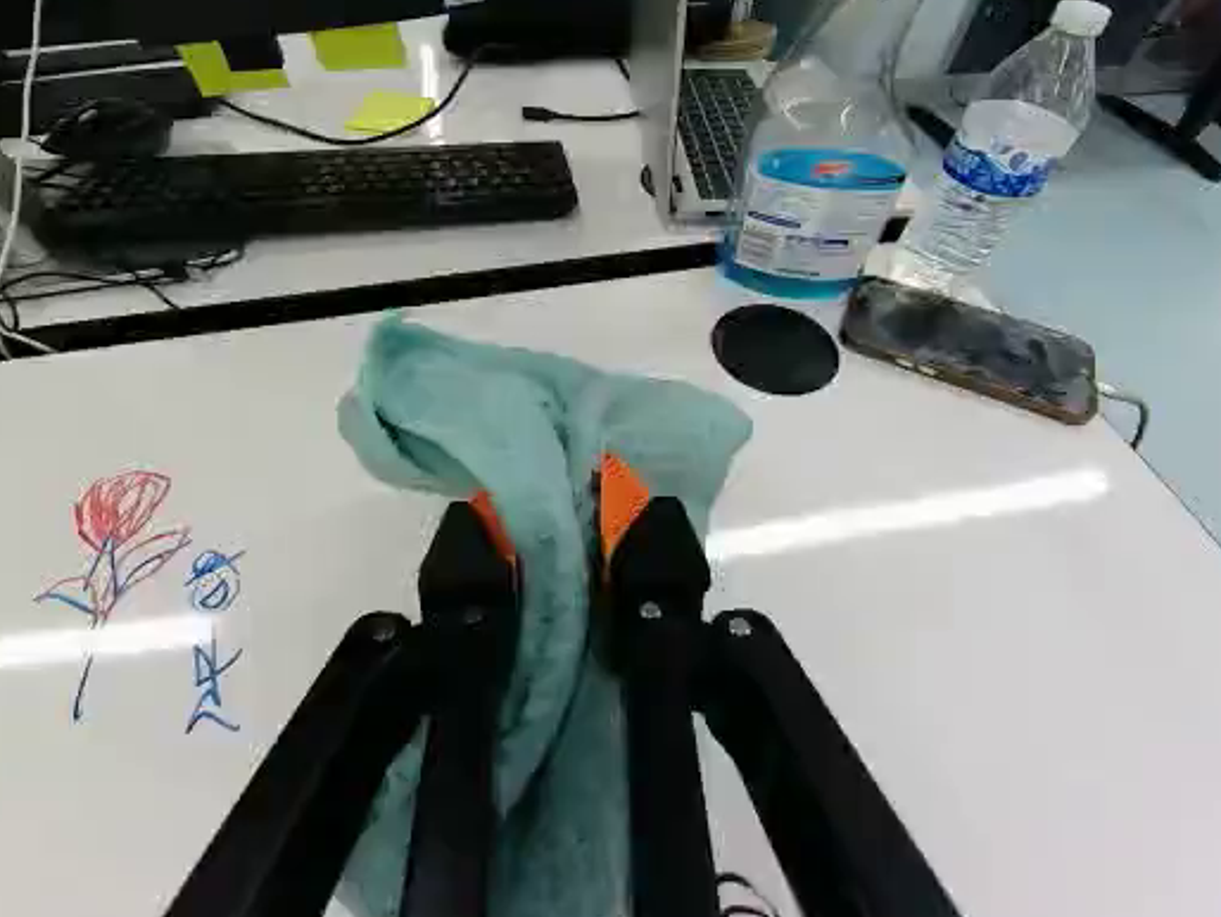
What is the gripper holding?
A teal cloth
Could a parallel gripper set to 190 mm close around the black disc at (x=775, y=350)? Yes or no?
Yes.
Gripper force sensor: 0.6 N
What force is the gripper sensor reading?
The gripper force sensor reads 0.6 N.
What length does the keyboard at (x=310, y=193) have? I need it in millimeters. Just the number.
439
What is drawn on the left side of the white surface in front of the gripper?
A red and blue flower is drawn there, with some blue scribbles beside it.
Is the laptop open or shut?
Open
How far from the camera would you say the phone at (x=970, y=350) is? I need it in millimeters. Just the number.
398
